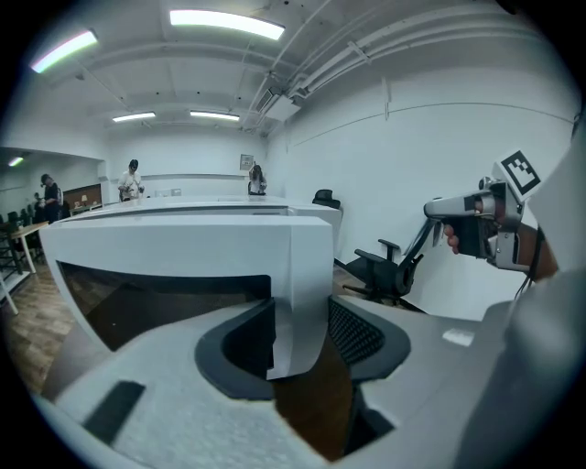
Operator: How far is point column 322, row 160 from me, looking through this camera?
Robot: Point column 322, row 160 has a depth from the camera of 2241 mm.
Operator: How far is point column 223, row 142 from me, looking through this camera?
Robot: Point column 223, row 142 has a depth from the camera of 3812 mm.
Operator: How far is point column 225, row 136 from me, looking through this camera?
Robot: Point column 225, row 136 has a depth from the camera of 3757 mm.
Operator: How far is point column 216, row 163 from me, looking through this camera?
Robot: Point column 216, row 163 has a depth from the camera of 3942 mm.
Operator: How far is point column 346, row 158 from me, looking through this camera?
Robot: Point column 346, row 158 has a depth from the camera of 1807 mm.
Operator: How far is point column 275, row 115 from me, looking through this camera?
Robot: Point column 275, row 115 has a depth from the camera of 2734 mm.
